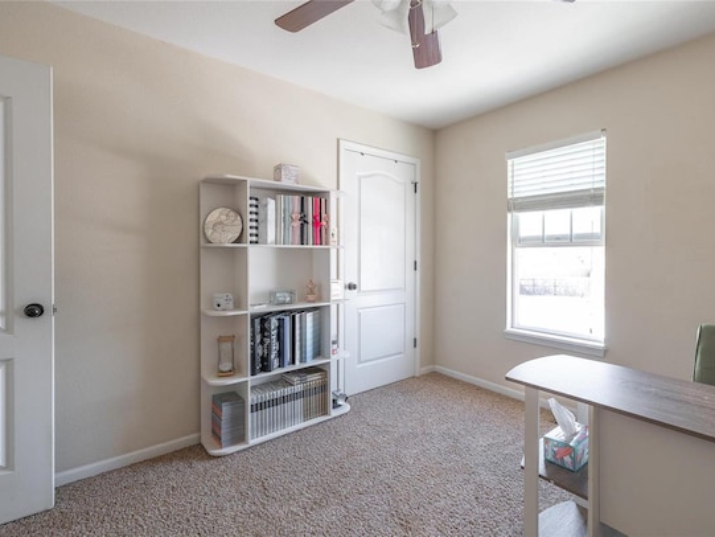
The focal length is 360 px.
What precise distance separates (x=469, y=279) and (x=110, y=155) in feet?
9.40

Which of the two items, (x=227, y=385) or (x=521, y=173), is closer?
(x=227, y=385)

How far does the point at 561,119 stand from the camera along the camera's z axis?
8.79ft

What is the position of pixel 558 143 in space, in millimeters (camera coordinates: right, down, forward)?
(1548, -959, 2680)

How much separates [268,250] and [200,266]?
477 mm

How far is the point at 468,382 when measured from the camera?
11.1 feet

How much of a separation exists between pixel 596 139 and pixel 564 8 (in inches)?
40.8

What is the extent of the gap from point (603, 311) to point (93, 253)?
129 inches

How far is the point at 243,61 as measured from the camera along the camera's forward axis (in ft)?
8.15

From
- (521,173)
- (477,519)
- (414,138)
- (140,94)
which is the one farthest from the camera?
(414,138)

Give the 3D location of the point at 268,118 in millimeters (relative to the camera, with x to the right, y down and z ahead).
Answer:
(-642, -1104, 2697)

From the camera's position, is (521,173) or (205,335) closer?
(205,335)

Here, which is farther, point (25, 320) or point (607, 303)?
point (607, 303)

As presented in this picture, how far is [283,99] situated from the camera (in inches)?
109

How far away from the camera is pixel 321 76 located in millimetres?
2647

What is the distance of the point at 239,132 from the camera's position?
2.58 meters

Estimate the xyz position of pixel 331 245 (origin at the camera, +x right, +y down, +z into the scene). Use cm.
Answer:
(-19, -17, 271)

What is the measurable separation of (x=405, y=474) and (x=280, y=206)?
1.83m

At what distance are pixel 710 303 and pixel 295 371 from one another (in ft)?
8.90

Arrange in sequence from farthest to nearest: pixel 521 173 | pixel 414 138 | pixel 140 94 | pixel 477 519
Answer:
pixel 414 138 → pixel 521 173 → pixel 140 94 → pixel 477 519

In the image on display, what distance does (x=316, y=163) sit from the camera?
9.63 ft

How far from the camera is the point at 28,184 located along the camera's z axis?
178cm

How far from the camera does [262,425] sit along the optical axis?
2410 millimetres
